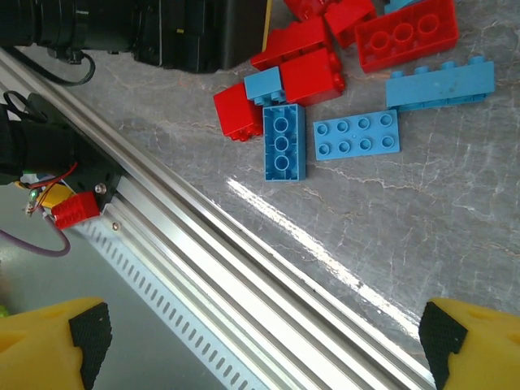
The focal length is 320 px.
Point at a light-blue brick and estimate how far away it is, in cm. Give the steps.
Pixel: (284, 121)
Opposite edges: (284, 105), (286, 180)
Apparent span = sqrt((286 - 284)^2 + (180 - 105)^2) = 75 px
Physical span: about 6.4 cm
Distance = focal length * physical span / apparent span = 320 * 6.4 / 75 = 27.3 cm
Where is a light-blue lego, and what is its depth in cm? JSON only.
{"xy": [452, 85], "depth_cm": 20.5}
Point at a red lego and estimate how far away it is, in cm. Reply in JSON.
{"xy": [419, 30], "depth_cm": 21.8}
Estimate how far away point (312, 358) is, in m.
0.29
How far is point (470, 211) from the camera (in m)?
0.23
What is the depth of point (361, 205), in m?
0.27
